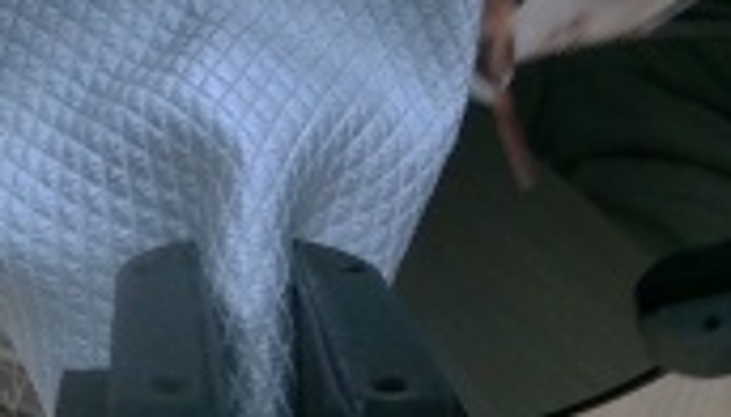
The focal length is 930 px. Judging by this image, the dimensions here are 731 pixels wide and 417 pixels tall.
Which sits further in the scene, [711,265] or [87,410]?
[711,265]

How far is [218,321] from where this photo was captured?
9.2 centimetres

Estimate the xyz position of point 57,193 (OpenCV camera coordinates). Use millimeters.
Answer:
(-33, -2, 94)

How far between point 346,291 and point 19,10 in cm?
4.3

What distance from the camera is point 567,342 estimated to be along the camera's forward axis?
8.46 inches

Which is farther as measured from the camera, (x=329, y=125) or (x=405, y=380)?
(x=329, y=125)

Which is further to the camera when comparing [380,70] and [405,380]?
[380,70]

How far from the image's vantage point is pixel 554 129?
0.553ft

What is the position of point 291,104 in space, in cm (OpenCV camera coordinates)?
(-0.8, -1.1, 9.6)

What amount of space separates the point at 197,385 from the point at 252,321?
0.061ft

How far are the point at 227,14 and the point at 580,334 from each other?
0.456 feet

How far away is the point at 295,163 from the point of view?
0.313 feet

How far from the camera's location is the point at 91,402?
0.080 meters

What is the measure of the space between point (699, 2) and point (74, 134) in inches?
3.94

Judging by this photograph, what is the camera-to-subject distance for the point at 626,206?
18.4 cm

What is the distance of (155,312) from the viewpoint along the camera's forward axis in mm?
84

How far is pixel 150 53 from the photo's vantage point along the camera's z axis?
0.307 feet

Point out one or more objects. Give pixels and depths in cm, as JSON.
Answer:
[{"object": "cloth", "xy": [167, 31], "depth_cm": 9.4}]
